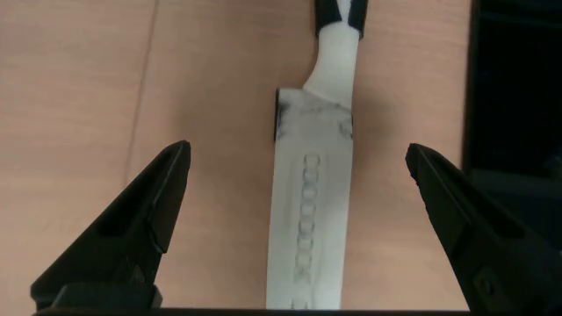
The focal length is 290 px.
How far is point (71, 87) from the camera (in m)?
0.186
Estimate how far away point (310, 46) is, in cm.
19.5
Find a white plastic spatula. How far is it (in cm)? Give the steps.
Location: (313, 113)
Opposite edges: (276, 150), (351, 157)
Span in pixels = √((351 - 276)² + (157 - 150)²) = 75 px
True span ≈ 4.6 cm
Distance from the camera = focal length · true span / span in pixels = 290 · 4.6 / 75 = 17.8 cm
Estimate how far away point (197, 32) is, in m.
0.193
